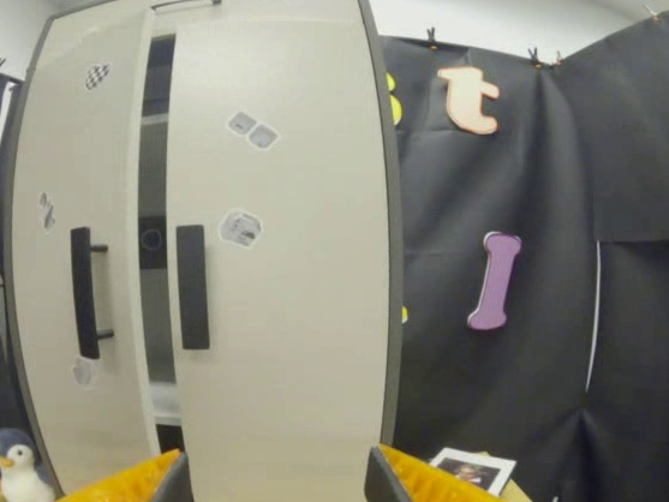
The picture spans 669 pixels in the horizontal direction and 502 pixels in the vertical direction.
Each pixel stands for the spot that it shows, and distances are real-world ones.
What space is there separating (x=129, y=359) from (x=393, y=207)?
13.52 inches

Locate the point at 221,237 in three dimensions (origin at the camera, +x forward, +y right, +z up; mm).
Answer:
(382, -114, 18)

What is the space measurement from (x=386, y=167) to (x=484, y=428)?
3.104 ft

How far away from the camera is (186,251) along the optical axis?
363 millimetres

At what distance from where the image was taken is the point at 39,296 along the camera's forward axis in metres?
0.36

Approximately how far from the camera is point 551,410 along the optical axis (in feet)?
3.10

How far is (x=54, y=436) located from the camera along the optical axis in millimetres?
352

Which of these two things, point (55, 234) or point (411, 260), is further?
point (411, 260)

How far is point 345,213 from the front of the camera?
16.50 inches

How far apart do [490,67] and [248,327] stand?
118.6cm

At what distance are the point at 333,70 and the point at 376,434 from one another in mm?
504

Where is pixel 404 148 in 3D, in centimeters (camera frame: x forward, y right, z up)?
(101.9, 19.8, 32.2)

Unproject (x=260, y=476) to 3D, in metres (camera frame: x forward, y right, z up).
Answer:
(0.380, -0.080, -0.303)

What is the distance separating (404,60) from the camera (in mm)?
1047

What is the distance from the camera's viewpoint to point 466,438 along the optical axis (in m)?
0.97

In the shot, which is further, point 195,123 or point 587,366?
point 587,366

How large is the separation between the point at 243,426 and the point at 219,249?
226mm

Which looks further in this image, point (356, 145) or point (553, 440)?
point (553, 440)

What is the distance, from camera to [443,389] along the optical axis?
3.183 feet

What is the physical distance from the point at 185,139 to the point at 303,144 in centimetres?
12.7

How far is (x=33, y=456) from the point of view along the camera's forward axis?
420mm
